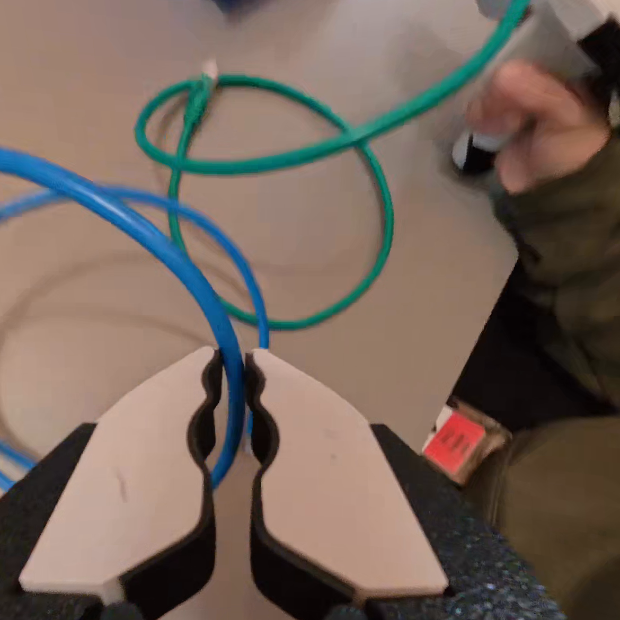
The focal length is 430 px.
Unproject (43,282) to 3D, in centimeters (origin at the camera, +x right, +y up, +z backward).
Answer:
(-15.9, 1.6, -23.8)

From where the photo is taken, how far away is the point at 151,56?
30.4 cm

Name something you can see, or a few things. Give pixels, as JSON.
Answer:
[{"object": "coiled blue ethernet cord", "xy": [35, 165]}]

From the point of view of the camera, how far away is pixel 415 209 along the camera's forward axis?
0.371m

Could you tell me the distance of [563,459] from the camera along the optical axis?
0.343m

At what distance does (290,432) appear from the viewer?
0.089 metres

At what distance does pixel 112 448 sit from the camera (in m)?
0.078

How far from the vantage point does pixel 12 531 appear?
2.25 inches

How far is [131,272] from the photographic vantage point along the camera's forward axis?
26.3cm

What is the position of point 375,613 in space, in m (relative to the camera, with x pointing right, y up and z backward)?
(0.009, -0.043, -0.056)

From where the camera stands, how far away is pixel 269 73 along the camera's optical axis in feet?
1.120

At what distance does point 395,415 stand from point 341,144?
0.197 meters

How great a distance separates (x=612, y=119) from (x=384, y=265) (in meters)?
0.180
